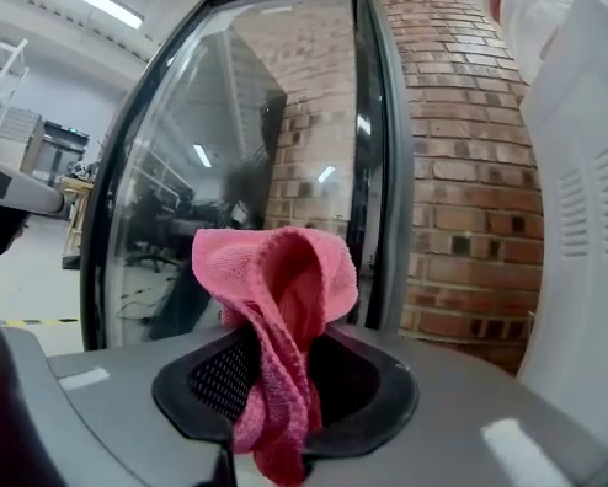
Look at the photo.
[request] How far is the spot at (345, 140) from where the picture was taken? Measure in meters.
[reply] 0.490 meters
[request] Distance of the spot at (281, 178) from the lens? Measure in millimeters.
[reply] 563 millimeters
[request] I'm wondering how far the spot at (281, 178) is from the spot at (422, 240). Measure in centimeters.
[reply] 43.3 centimeters
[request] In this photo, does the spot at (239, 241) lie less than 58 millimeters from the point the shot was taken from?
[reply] no
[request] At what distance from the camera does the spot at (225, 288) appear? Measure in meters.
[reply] 0.099 meters
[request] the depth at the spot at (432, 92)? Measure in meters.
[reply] 0.386 meters
